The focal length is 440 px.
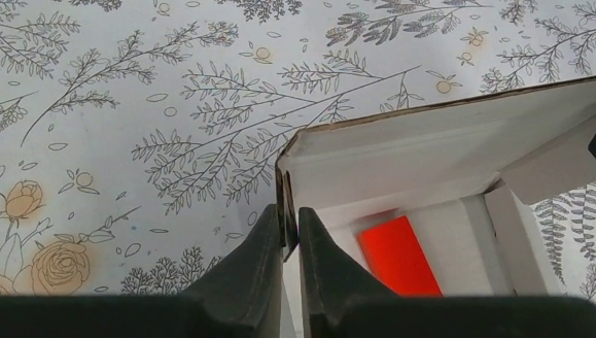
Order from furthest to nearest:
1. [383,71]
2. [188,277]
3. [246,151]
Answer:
[383,71] > [246,151] > [188,277]

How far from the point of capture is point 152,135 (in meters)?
0.233

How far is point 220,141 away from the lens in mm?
236

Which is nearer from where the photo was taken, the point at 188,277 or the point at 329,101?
the point at 188,277

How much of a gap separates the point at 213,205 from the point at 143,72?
85 mm

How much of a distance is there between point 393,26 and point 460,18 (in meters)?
0.045

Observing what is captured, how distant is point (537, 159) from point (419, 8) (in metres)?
0.132

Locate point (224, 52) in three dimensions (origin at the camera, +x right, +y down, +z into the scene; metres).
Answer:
(-0.042, -0.067, 0.252)

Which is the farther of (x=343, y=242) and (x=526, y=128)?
(x=343, y=242)

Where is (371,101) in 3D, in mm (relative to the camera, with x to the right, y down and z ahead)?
(42, -38, 251)

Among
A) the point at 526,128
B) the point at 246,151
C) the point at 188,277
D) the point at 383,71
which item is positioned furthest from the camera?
the point at 383,71

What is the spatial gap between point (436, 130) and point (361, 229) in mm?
93

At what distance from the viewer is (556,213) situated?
0.242 meters

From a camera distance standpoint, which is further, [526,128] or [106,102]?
[106,102]

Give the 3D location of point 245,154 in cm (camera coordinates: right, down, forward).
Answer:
(-2.8, -0.8, 23.5)

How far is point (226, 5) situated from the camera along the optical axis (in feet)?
0.857

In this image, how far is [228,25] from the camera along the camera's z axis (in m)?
0.257

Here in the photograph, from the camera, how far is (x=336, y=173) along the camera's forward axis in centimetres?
15.7

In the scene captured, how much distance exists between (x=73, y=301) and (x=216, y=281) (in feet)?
0.176

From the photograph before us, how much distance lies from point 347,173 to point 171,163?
0.108 meters

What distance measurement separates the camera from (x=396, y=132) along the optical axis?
5.34 inches

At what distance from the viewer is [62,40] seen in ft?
0.801

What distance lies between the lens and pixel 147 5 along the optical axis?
0.840ft
